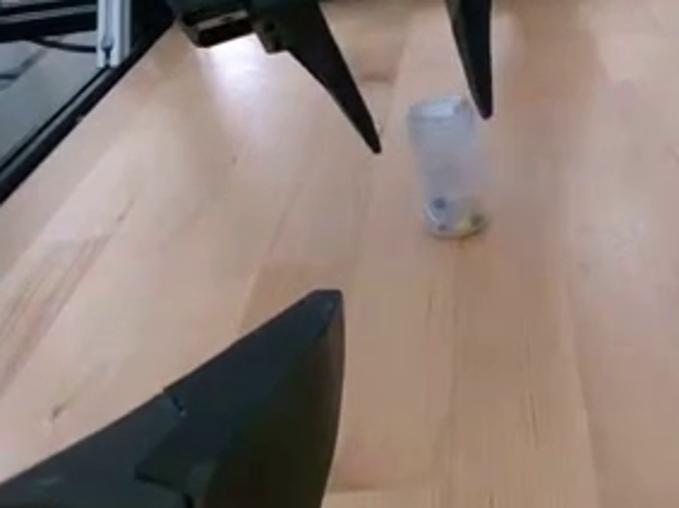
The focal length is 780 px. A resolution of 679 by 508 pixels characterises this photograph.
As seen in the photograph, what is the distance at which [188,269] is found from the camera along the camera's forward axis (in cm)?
39.7

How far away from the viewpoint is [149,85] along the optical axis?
62.8cm

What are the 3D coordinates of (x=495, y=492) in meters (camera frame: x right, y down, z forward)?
(0.051, 0.076, 0.249)

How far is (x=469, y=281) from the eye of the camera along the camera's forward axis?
34.0 cm

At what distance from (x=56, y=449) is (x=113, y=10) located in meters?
0.491

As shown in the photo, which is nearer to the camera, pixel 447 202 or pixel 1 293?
pixel 447 202

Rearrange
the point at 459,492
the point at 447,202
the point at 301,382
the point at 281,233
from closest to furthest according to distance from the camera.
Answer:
the point at 301,382, the point at 459,492, the point at 447,202, the point at 281,233

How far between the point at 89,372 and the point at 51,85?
38.8 centimetres

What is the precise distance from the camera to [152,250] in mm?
420

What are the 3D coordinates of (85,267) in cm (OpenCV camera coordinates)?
(-12.7, 0.5, 42.1)

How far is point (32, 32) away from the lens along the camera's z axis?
79.7 centimetres

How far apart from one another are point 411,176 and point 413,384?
159mm

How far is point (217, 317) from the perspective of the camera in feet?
1.182

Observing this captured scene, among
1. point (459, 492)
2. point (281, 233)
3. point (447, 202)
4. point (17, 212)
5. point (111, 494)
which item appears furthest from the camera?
point (17, 212)

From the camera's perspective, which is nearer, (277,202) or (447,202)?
(447,202)

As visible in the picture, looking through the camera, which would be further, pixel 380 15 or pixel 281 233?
pixel 380 15

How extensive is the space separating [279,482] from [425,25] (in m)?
0.584

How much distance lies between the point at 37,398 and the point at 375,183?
0.633 feet

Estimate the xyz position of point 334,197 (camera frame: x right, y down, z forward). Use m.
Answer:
(-0.001, -0.031, 0.424)

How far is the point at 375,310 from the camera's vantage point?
0.339 meters

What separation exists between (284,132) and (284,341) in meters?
0.429

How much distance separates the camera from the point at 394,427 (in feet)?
0.927

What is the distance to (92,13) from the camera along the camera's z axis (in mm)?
775
